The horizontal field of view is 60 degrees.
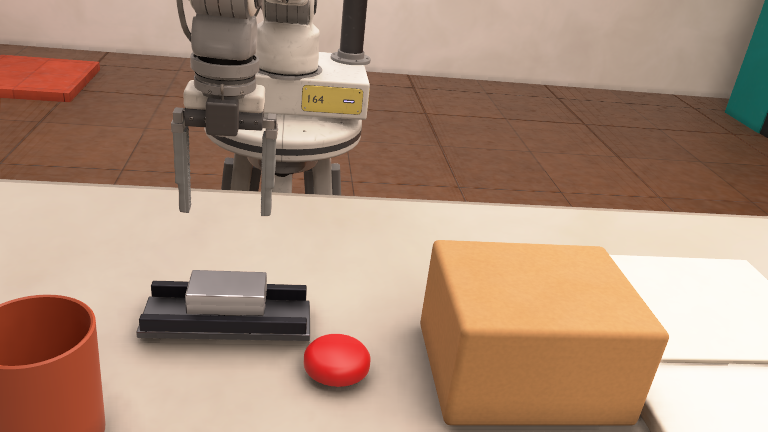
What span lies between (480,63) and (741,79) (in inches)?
69.12

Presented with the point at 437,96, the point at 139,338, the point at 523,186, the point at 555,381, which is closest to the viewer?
the point at 555,381

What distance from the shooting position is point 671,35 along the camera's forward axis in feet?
15.620

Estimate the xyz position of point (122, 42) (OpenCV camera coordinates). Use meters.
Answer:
(-1.712, -1.136, 4.395)

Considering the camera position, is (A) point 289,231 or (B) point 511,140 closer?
(A) point 289,231

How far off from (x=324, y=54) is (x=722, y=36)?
4.265 m

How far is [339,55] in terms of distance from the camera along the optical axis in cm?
148.1

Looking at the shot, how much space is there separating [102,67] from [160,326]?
12.478ft

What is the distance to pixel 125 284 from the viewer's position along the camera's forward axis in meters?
0.875

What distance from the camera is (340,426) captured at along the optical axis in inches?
27.47

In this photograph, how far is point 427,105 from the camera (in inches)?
162.89

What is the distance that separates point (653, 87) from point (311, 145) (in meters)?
4.261

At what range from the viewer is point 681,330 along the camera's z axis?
860mm

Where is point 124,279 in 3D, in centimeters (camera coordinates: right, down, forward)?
(-34.2, 8.4, 88.5)

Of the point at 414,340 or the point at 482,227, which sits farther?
the point at 482,227

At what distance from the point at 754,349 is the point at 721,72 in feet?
15.509

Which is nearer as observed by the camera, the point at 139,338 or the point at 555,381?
the point at 555,381

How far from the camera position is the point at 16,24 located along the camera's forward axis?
14.025 feet

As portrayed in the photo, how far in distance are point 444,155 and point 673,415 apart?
2771 millimetres

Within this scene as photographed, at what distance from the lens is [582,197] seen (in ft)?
10.403

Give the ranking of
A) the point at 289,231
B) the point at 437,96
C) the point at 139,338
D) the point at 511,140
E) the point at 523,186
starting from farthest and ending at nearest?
the point at 437,96
the point at 511,140
the point at 523,186
the point at 289,231
the point at 139,338

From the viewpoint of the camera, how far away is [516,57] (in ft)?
15.485

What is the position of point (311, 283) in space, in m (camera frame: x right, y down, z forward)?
(-0.100, 0.093, 0.923)
